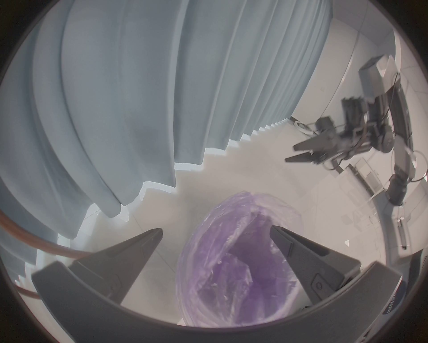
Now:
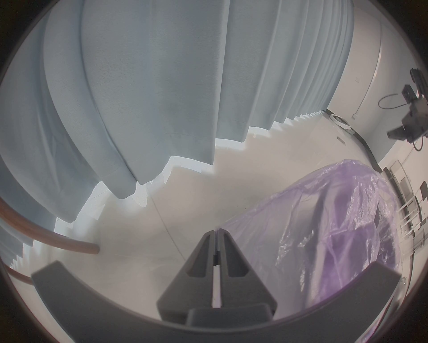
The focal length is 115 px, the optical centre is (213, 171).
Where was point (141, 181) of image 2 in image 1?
[124, 203]
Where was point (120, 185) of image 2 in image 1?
[109, 207]
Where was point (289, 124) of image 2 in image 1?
[247, 139]
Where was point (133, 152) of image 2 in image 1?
[118, 186]
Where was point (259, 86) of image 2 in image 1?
[208, 125]
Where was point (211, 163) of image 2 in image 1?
[174, 185]
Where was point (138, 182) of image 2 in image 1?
[121, 204]
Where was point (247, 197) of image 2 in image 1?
[201, 208]
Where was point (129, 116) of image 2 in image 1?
[114, 166]
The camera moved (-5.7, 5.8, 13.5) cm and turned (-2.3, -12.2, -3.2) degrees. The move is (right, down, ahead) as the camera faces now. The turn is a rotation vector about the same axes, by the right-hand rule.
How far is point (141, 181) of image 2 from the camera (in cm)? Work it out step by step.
Match in image 1: (124, 203)
Lens distortion: too large to triangulate
Depth by eye ≈ 27.2 cm
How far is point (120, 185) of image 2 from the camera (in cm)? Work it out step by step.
Match in image 1: (109, 207)
Lens distortion: too large to triangulate
Depth by eye ≈ 21.6 cm
